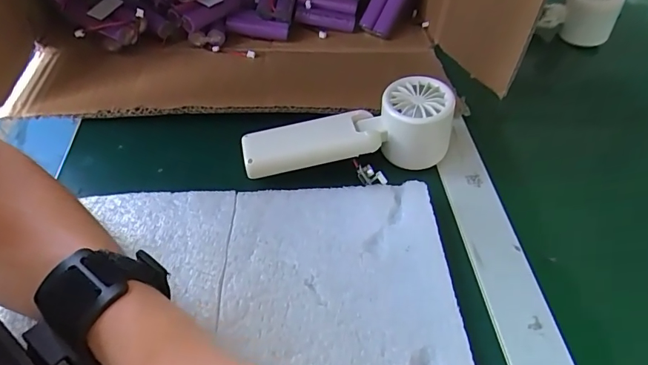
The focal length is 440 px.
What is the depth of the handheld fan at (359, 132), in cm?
35.4
